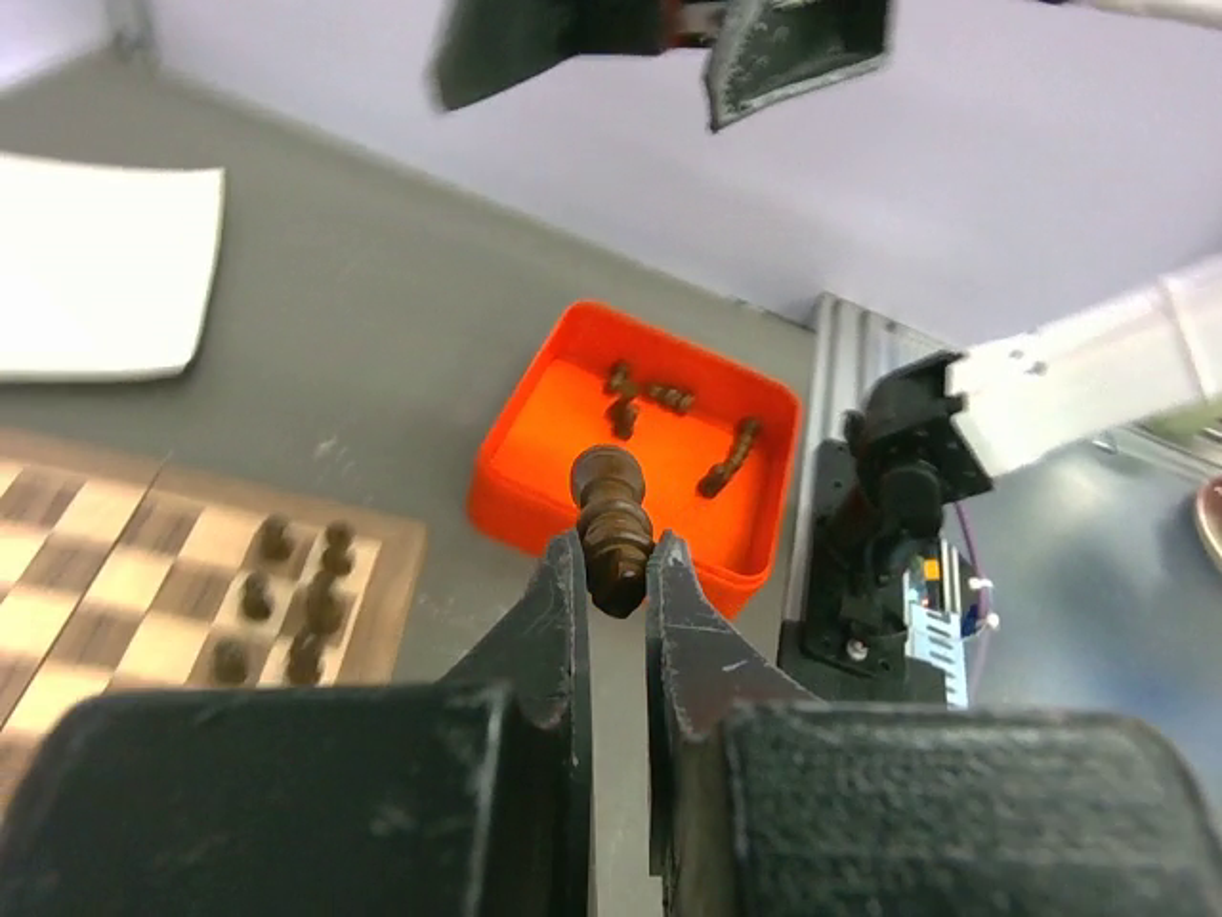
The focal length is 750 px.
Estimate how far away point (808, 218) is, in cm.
70.2
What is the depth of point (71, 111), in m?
0.599
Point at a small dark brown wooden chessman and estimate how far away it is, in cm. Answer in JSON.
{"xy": [256, 600], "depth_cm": 35.6}
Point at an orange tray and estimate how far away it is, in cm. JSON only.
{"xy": [520, 501], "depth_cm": 42.7}
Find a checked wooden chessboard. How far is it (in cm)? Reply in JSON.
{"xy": [128, 554], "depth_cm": 36.2}
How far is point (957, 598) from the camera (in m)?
0.535
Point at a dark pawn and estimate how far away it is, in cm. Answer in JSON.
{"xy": [231, 667], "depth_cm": 33.9}
